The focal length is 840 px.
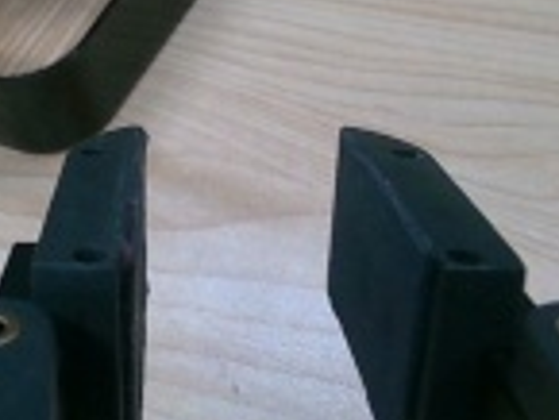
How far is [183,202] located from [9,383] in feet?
0.480

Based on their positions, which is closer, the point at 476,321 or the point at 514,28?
the point at 476,321

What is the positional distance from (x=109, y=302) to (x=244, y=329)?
0.114m

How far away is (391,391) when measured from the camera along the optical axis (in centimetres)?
8.7

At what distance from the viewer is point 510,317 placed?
7.8 centimetres

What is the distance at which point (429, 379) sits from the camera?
0.080m

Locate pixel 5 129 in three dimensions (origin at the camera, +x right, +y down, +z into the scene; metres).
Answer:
(-0.073, -0.021, 0.214)

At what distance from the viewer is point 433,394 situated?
0.265 feet

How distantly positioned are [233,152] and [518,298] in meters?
0.144

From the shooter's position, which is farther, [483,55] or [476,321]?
[483,55]

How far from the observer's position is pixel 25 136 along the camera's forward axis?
0.215 meters

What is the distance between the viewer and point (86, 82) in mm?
208

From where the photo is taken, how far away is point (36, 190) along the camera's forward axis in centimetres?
21.4

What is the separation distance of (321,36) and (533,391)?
0.178m

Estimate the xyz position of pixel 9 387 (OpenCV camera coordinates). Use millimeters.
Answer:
(-21, 14, 62)

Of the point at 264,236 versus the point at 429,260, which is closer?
the point at 429,260

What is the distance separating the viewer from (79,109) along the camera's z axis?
21.2 centimetres

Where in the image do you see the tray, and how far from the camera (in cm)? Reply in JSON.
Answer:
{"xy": [117, 71], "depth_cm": 22.0}
